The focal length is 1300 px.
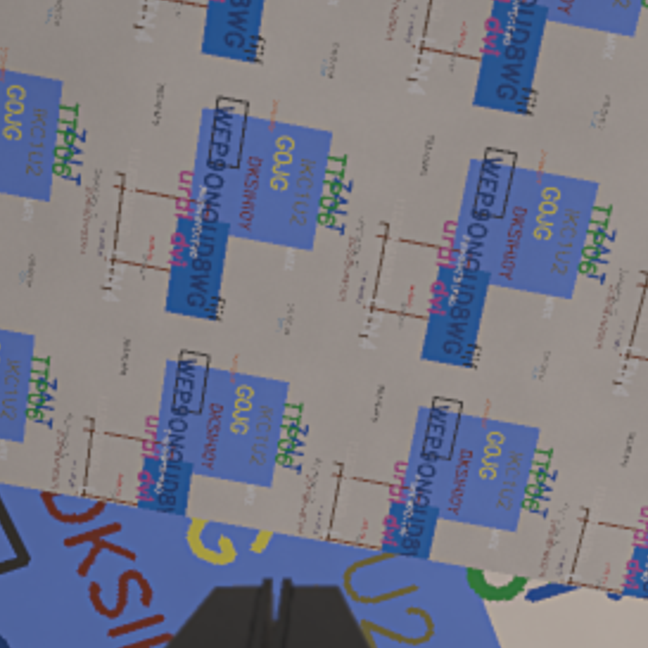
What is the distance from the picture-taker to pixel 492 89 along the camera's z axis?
271mm

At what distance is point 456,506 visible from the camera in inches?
11.91

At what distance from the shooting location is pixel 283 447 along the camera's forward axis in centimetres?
30.1

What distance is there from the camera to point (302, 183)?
0.922 feet

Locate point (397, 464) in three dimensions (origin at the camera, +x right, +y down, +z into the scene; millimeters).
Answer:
(17, 32, 300)

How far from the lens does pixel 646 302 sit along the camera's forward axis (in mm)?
283

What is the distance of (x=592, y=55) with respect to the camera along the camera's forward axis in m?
0.267

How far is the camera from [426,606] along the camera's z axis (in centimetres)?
31.2

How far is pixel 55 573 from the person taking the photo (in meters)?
0.316

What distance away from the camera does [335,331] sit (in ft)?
0.955
